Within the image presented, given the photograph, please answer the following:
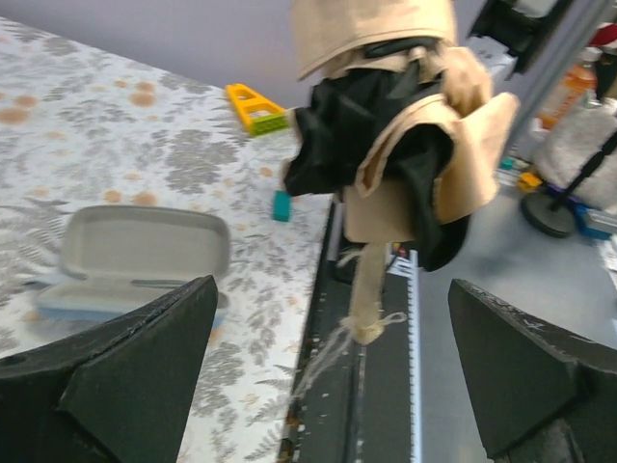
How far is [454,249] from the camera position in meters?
0.157

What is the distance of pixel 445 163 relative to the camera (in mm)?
127

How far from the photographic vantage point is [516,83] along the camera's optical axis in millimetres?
718

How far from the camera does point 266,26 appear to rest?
730 mm

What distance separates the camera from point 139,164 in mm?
607

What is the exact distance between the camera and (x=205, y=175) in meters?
0.625

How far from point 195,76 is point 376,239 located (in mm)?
765

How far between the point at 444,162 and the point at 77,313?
1.218 ft

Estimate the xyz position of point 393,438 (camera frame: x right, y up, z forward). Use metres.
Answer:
(0.088, -0.214, 0.419)

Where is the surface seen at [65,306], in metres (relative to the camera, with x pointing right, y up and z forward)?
(-0.218, -0.067, 0.384)

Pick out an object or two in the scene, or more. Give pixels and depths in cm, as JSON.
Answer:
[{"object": "umbrella", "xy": [389, 126], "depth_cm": 11.9}, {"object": "frayed tan strap", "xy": [368, 294], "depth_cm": 17.0}, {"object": "open grey case", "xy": [143, 246], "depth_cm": 49.0}]

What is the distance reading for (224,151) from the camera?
0.670 metres

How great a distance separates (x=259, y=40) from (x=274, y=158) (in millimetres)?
231

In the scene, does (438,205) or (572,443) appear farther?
(438,205)

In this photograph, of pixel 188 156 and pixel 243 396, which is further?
pixel 188 156

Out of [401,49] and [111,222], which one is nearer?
[401,49]

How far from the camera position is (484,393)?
4.35 inches

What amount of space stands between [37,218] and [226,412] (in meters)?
0.321
